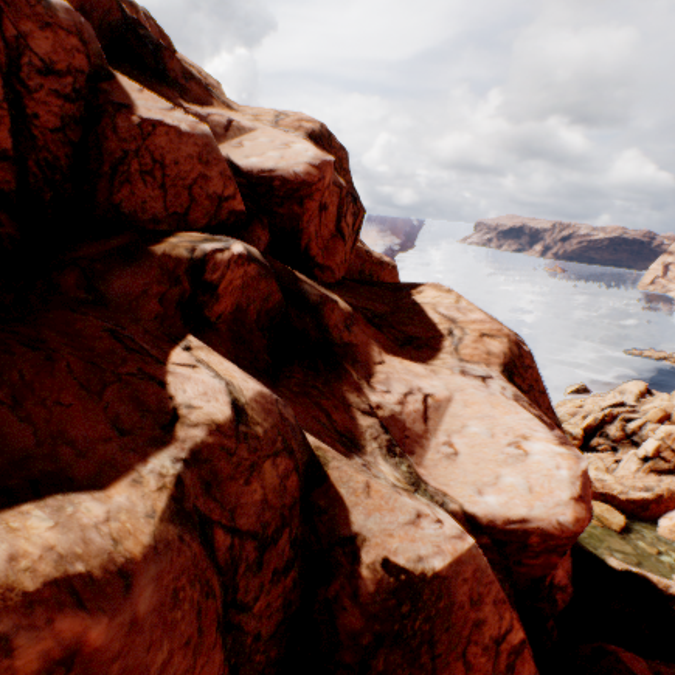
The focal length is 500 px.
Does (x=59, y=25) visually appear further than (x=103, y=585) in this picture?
Yes

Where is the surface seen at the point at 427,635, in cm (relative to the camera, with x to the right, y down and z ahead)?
(192, 648, 1049)

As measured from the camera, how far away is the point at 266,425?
35.2ft

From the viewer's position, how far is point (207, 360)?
38.1 feet

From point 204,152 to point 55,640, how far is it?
16.3 metres

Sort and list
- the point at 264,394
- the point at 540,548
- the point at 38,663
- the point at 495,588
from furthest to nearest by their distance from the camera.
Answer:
the point at 540,548, the point at 495,588, the point at 264,394, the point at 38,663

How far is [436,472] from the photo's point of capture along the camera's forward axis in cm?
1555

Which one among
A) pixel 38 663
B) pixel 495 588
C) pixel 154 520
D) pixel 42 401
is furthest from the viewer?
pixel 495 588

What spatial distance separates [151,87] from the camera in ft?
70.2

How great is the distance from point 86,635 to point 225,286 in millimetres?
10476

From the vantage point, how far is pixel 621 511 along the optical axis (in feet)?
120

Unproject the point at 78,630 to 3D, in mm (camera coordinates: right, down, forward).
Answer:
(-2824, 3207, 4827)

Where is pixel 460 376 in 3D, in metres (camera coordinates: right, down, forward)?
(4.51, 1.58, 19.46)

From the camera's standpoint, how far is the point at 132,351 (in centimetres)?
1062

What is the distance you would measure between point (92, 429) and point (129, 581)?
130 inches

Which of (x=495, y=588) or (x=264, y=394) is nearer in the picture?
(x=264, y=394)

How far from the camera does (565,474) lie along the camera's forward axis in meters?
15.6

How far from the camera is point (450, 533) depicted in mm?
11757

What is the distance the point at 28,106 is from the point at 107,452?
1252 cm

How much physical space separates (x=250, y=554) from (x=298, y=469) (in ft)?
8.11

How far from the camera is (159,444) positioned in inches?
337

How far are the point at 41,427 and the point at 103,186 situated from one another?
35.9 feet

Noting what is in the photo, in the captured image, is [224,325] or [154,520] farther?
[224,325]
